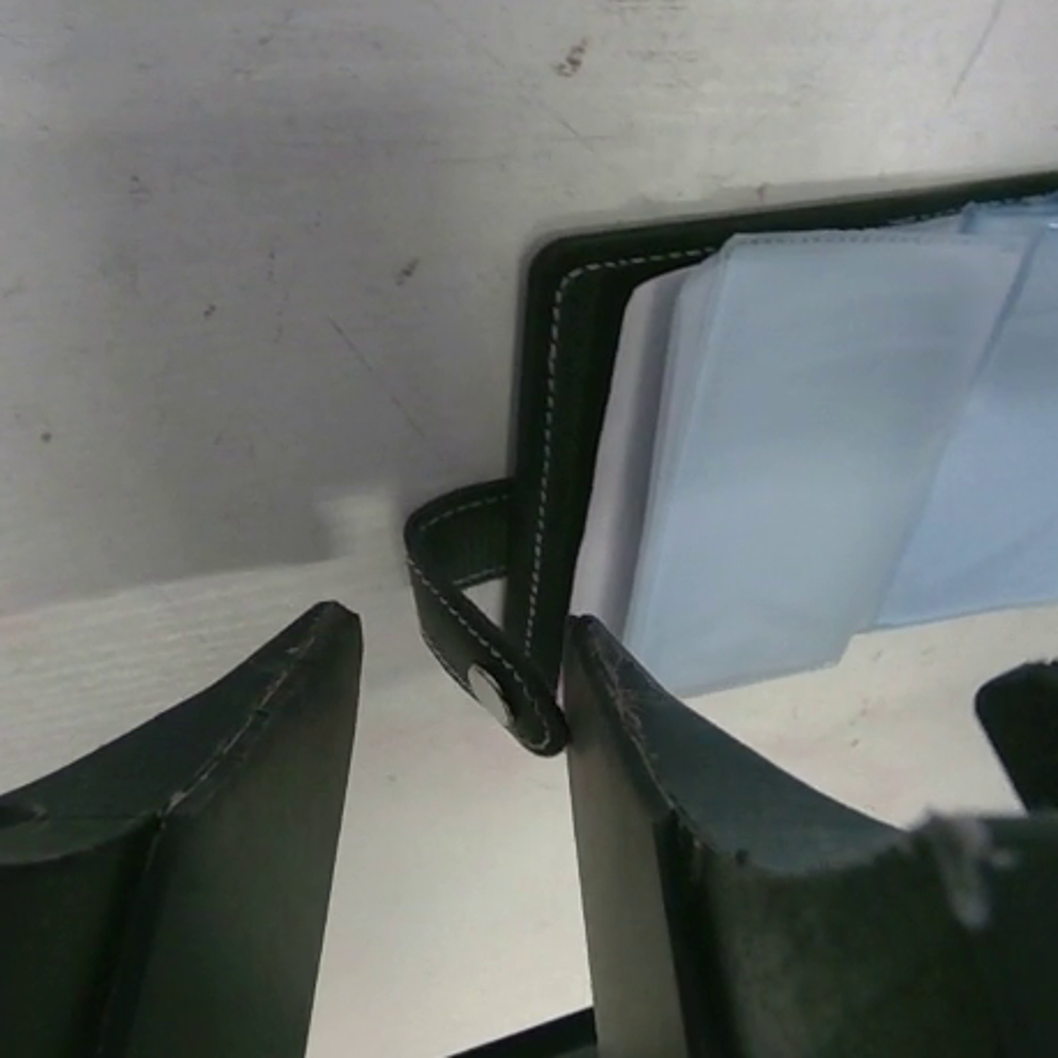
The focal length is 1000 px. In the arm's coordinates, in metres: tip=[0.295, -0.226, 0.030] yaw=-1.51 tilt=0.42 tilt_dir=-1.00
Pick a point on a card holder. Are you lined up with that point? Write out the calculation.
Card holder: at (499, 529)
Spot straight below the gripper: (455, 629)
Gap right in the picture: about 0.014 m
Gap up in the picture: about 0.001 m
Picture right, in the arm's axes = (cos(yaw), sin(yaw)) = (cos(-1.51), sin(-1.51)) = (0.061, -0.998)
Picture up, in the arm's axes = (-sin(yaw), cos(yaw)) = (0.998, 0.061)
Move = gap right * picture right + gap up * picture up = 0.014 * (0.061, -0.998) + 0.001 * (0.998, 0.061) = (0.002, -0.014) m
New position = tip + move = (0.295, -0.226) + (0.002, -0.014) = (0.297, -0.240) m
Distance to move = sqrt(0.002^2 + (-0.014)^2) = 0.014 m
Lined up (within 0.02 m)? 0.014 < 0.02, so yes
